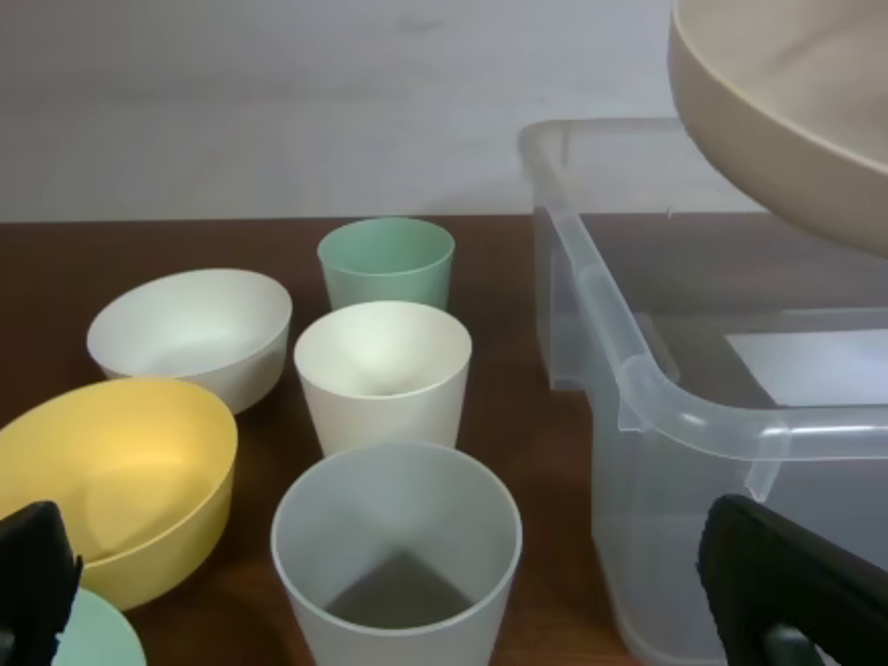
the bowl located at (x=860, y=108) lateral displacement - right 22 cm
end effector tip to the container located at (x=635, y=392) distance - 12 cm
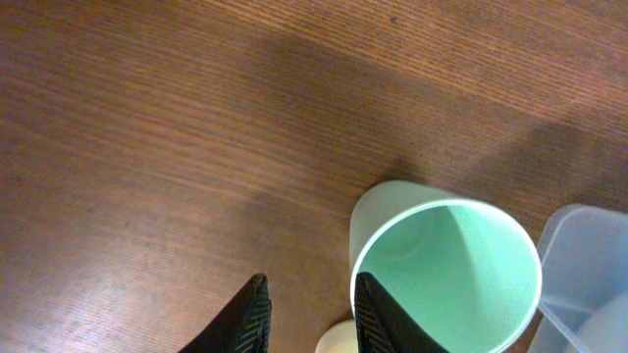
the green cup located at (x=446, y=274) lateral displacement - right 7 cm
